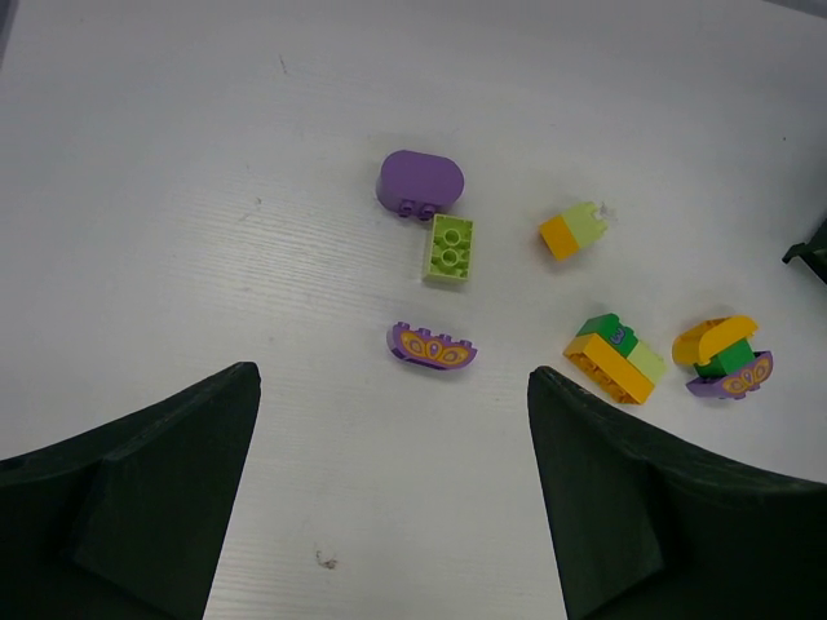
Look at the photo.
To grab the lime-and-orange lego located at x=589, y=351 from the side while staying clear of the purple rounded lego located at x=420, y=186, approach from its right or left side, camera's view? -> Right.
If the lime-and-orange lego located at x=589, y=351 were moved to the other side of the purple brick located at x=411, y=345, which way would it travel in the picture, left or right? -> Left.
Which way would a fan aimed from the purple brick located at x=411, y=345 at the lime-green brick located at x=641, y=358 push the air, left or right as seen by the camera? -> Right.
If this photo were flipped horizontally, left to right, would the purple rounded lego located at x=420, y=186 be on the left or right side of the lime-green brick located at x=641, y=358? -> Right.
